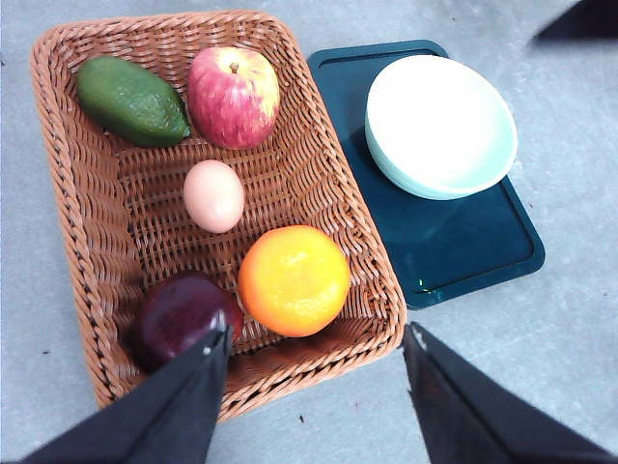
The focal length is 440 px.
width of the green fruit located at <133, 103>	5 cm
